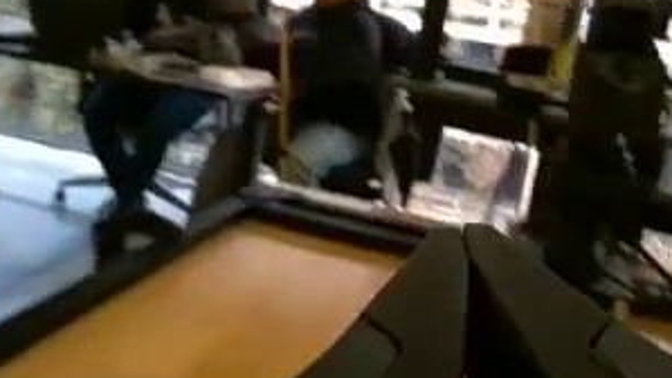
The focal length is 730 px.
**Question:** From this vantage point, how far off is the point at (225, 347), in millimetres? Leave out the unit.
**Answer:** 564

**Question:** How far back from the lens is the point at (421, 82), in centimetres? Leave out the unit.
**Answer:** 121.3

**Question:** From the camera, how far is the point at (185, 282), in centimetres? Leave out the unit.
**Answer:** 66.8

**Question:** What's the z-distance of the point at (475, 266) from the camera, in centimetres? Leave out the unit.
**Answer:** 8.9

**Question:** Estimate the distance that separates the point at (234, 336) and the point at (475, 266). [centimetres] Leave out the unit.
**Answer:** 51.3

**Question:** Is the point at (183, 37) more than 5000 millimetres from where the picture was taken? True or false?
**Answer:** False

